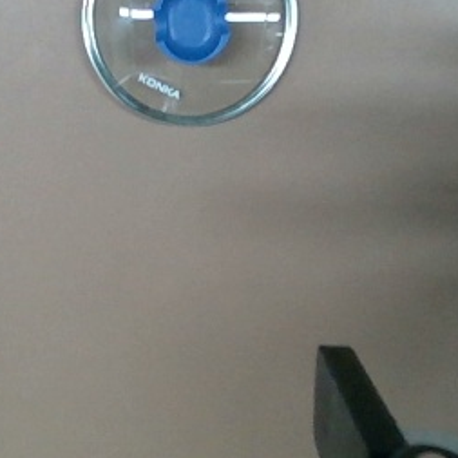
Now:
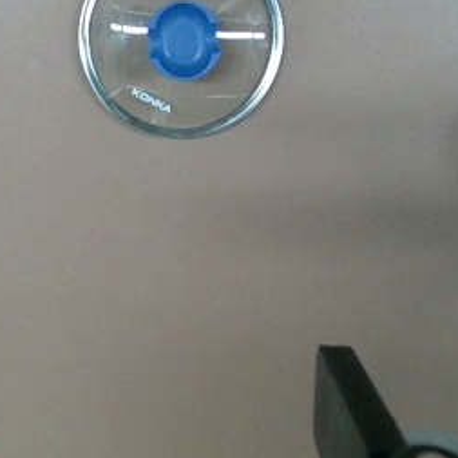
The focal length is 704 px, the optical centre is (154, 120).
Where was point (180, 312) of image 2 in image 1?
[193, 307]
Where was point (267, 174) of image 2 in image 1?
[282, 162]
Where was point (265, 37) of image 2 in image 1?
[279, 18]
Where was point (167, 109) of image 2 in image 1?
[176, 95]
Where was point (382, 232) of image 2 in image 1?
[405, 222]
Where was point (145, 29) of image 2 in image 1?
[151, 12]
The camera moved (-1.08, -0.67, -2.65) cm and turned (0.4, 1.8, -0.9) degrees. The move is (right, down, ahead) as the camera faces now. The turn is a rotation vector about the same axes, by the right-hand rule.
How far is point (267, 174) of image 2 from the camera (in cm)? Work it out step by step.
In image 1: (282, 162)
Lens distortion: small
Corrected for the turn = (282, 162) rotated by (-0.4, -1.8, 0.9) degrees = (259, 169)
Parallax in x = 259 - 267 = -8 px, too small to triangulate
Depth by eye ~ 62.0 cm
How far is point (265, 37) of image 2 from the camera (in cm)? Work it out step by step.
In image 1: (279, 18)
Lens distortion: small
Corrected for the turn = (279, 18) rotated by (-0.4, -1.8, 0.9) degrees = (258, 25)
Parallax in y = 25 - 37 = -12 px
Pixels from centre = 25 - 120 = -95 px
Depth = (focal length * move down - pixels from centre * move ahead) / parallax = (704 * (-0.67) - (-95) * (-2.65)) / (-12) = (-471.68 - 251.75) / (-12) = -723.43 / (-12) = 60.3 cm
